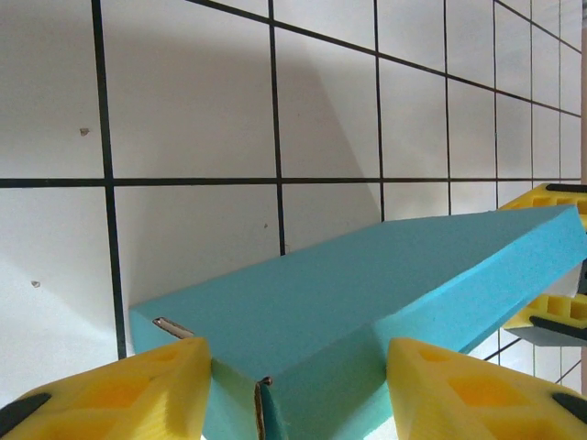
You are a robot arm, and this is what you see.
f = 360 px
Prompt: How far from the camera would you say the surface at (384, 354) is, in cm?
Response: 9.9

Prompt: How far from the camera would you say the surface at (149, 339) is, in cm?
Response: 15.5

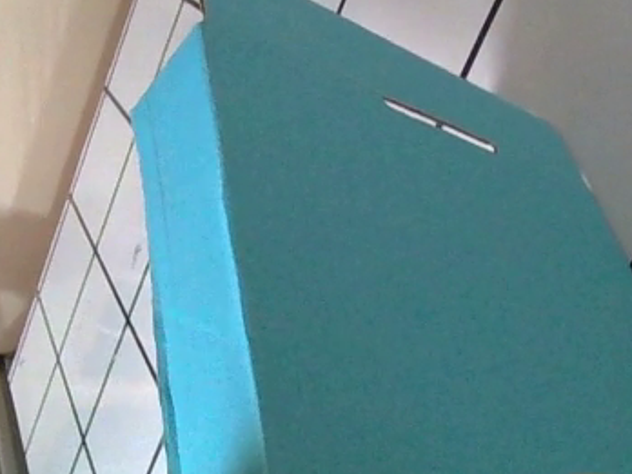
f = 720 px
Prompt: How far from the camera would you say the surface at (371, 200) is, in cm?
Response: 13.2

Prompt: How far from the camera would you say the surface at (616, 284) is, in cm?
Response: 17.1

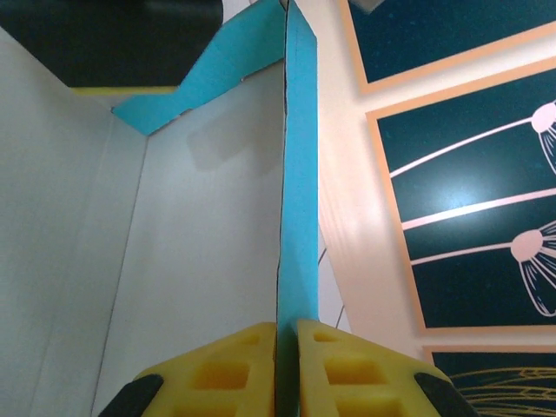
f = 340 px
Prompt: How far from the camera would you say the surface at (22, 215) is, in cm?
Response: 15.5

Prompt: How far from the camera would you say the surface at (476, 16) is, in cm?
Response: 34.7

